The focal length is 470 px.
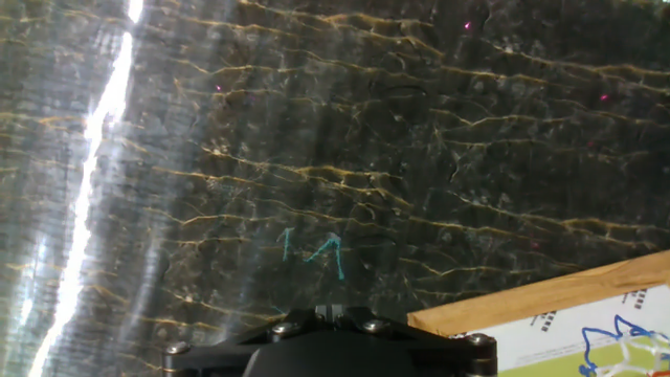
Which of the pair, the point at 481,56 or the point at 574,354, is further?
the point at 481,56

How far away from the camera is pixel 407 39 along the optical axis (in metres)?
0.45

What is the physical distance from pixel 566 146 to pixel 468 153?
9.2cm

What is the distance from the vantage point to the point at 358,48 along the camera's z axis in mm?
452

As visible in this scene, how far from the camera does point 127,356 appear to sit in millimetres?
470

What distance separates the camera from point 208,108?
458 millimetres

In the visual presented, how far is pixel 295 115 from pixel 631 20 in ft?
1.07

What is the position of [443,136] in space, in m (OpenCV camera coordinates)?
(0.101, -0.045, 0.453)

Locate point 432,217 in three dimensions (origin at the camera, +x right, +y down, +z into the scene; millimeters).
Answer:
(91, 32, 456)

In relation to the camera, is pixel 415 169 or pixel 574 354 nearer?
pixel 574 354

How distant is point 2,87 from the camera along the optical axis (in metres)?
0.46

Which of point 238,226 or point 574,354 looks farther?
point 238,226

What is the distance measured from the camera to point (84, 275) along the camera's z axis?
469mm

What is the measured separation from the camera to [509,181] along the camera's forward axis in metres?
0.45

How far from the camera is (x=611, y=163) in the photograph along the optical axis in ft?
1.47

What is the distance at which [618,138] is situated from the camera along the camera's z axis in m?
0.45

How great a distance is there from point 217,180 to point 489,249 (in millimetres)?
271

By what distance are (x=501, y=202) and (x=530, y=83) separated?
0.379 ft

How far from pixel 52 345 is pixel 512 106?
0.51 metres

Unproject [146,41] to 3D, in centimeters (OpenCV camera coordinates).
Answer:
(-18.5, -13.7, 45.8)

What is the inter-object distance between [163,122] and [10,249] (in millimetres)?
200
